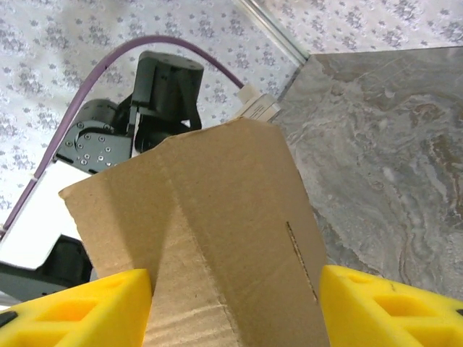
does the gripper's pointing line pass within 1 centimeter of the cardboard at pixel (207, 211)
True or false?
False
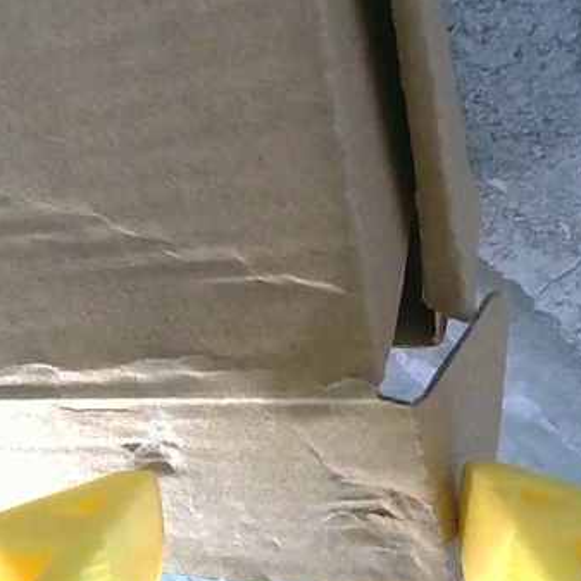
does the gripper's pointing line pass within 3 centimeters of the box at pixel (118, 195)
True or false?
False
